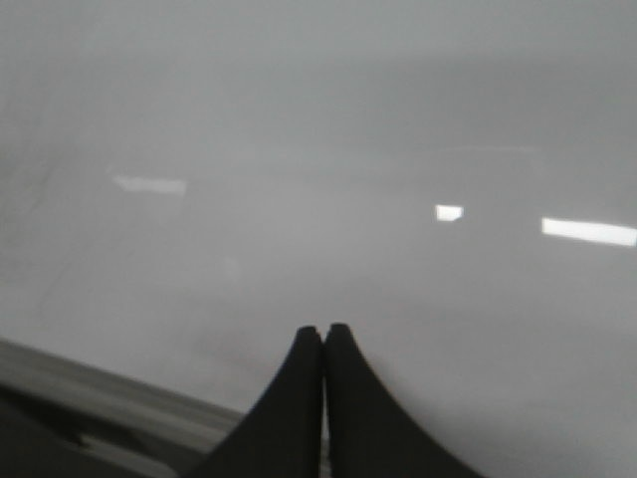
The depth of the point at (298, 364) is 93 mm.
Comparing the point at (334, 319) with the point at (321, 457), the object at greater depth is the point at (334, 319).
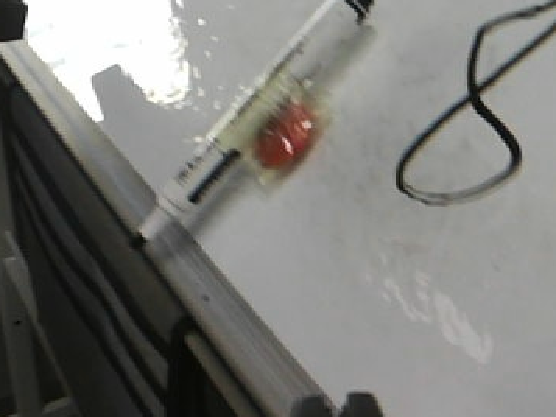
The depth of the point at (489, 140) is 257 mm.
Comparing the point at (56, 406) with the point at (11, 80), the object at greater depth is the point at (56, 406).
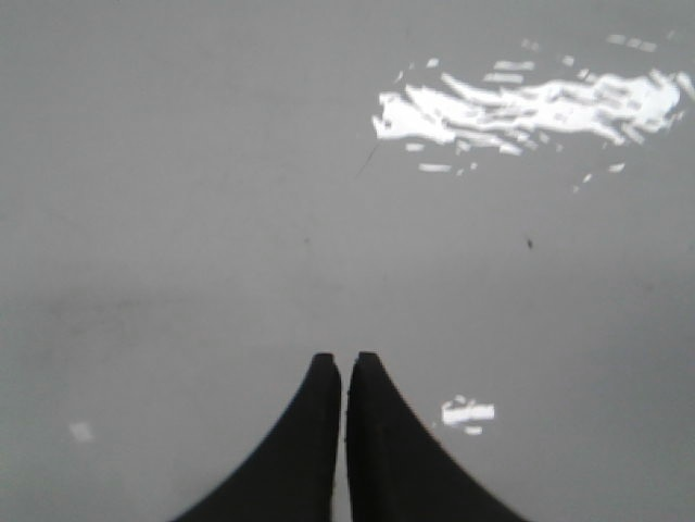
The depth of the point at (202, 330) is 183 mm.
Comparing the point at (607, 291) with the point at (260, 489), the object at greater depth is the point at (607, 291).
